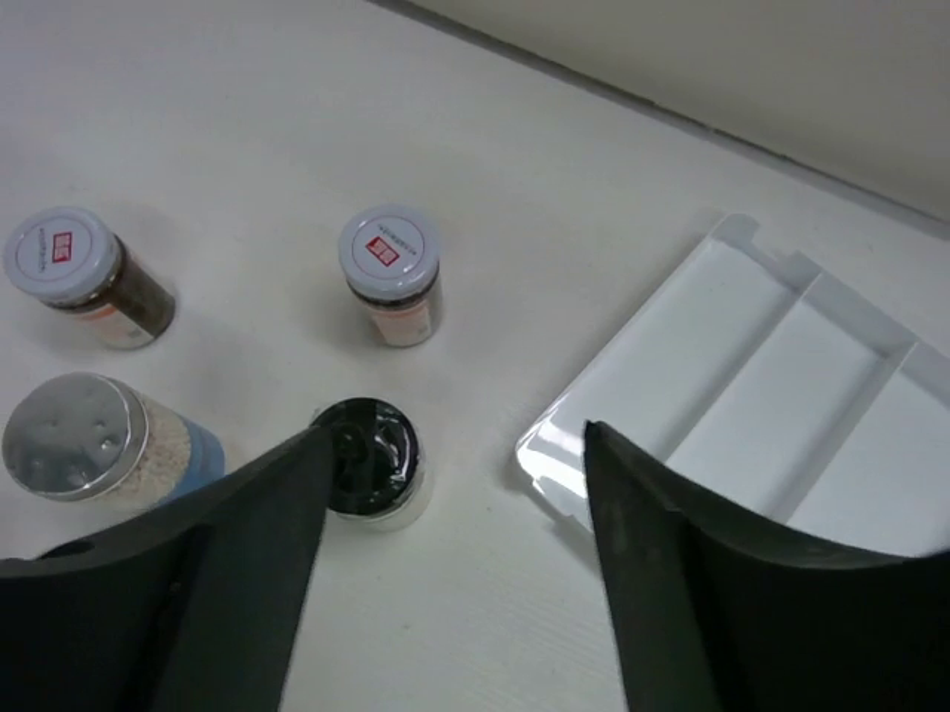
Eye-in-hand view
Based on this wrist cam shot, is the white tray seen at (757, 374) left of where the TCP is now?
no
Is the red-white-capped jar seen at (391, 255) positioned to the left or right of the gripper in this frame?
left
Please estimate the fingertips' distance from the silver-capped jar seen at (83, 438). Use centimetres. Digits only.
20.3
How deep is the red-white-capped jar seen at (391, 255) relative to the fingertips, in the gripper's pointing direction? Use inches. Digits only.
7.7
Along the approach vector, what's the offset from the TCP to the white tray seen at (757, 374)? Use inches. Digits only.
7.4
